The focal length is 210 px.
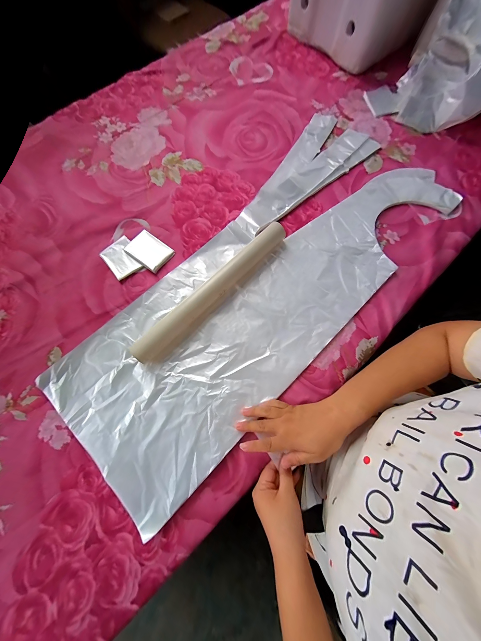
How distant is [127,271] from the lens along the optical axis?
0.424 m

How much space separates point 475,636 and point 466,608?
0.010 m

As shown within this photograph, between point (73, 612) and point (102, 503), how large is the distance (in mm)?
123

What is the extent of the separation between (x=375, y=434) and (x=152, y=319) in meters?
0.377

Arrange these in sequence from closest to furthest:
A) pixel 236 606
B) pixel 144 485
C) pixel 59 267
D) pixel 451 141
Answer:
pixel 144 485, pixel 59 267, pixel 451 141, pixel 236 606

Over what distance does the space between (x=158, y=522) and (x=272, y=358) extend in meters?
0.297

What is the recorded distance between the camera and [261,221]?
441mm

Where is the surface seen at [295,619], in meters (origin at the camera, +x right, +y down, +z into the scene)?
(0.059, 0.319, 0.224)

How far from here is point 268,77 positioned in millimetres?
582

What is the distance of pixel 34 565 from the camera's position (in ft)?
0.982

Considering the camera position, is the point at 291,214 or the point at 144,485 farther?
the point at 291,214

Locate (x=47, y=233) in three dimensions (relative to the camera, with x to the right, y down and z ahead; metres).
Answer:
(-0.416, -0.187, 0.453)

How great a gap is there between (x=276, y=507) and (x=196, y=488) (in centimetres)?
12.0

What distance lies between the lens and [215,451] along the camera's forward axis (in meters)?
0.334

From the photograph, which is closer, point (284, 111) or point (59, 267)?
point (59, 267)

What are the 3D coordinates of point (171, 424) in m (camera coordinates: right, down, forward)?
(-0.114, 0.170, 0.344)

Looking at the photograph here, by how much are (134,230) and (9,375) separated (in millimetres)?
350

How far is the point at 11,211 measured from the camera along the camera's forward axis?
465 mm

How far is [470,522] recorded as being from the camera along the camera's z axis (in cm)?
15.5

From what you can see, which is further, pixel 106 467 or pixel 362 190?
pixel 362 190

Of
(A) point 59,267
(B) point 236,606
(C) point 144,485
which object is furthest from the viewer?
(B) point 236,606

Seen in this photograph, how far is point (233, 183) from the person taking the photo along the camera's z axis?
48.9 centimetres

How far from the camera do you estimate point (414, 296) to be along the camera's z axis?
0.414 m
